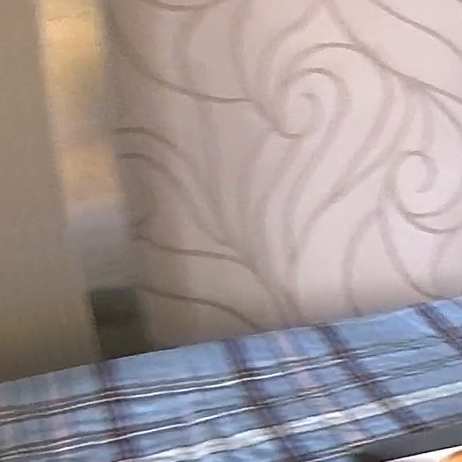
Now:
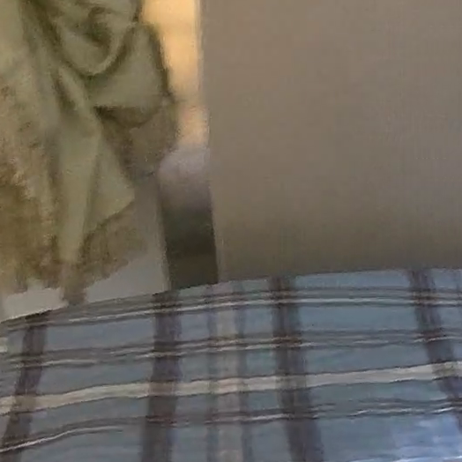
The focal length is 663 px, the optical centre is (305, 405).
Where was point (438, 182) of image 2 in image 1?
[1, 285]
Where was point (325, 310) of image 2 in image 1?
out of view
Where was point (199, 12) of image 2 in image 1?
out of view
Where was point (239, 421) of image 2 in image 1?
out of view
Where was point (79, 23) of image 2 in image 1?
out of view
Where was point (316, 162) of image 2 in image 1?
out of view
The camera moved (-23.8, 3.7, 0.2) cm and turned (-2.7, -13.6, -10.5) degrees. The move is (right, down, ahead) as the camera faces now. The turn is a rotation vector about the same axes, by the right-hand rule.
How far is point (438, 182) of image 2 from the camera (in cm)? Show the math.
Match in image 1: (1, 285)
Lens distortion: too large to triangulate
Depth by eye ≈ 58.7 cm
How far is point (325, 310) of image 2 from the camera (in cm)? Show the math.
Match in image 1: out of view, so can't triangulate
Depth by eye ≈ 48.3 cm
